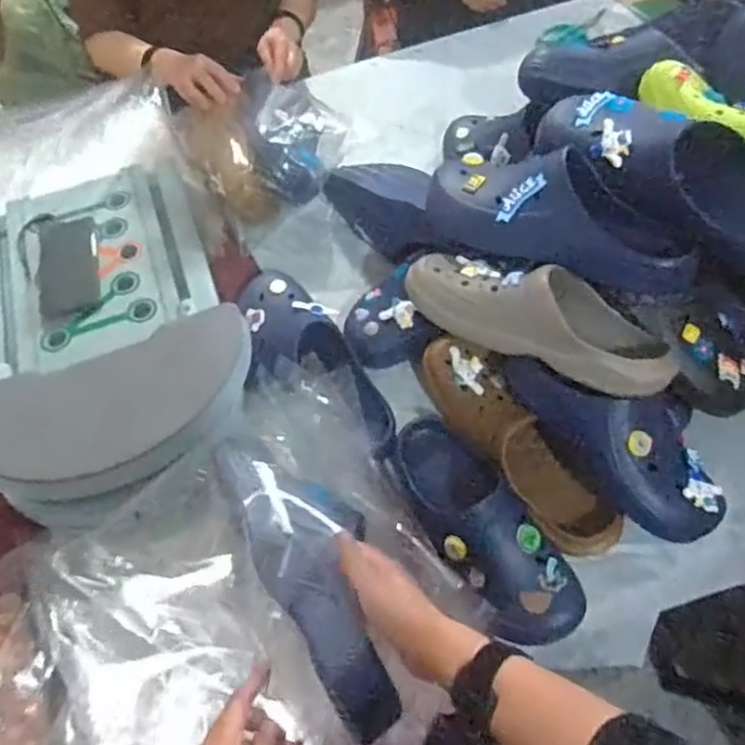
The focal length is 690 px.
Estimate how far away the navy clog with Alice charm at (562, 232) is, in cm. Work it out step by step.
Edges: (427, 192), (696, 258)
Physical span ~ 30.2 cm
Span in pixels = sqrt((696 - 427)**2 + (258 - 192)**2) = 277 px
Distance from the camera = focal length * physical span / span in pixels = 690 * 30.2 / 277 = 75.2 cm
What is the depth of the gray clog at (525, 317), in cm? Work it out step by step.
Edges: (408, 269), (678, 365)
Physical span ~ 30.2 cm
Span in pixels = sqrt((678 - 408)**2 + (365 - 269)**2) = 287 px
Distance from the camera = focal length * physical span / span in pixels = 690 * 30.2 / 287 = 72.6 cm
